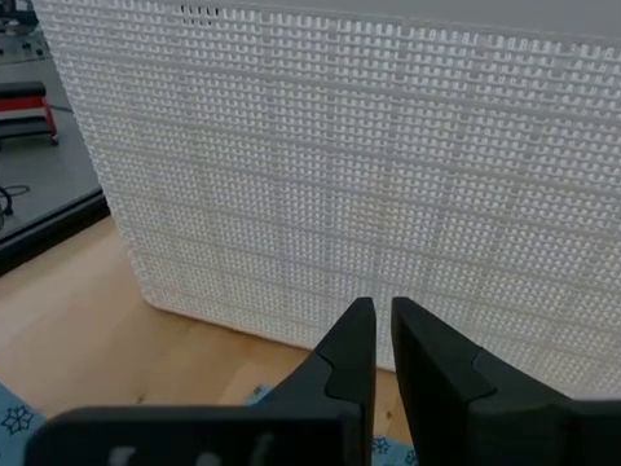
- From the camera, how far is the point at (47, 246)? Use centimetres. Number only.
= 35.8
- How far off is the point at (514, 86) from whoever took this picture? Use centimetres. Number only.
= 14.2
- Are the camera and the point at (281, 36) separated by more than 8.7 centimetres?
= Yes.
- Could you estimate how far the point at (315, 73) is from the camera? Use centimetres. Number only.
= 16.4
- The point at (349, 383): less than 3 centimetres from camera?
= No.
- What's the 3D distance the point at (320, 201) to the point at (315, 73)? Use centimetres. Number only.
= 5.8
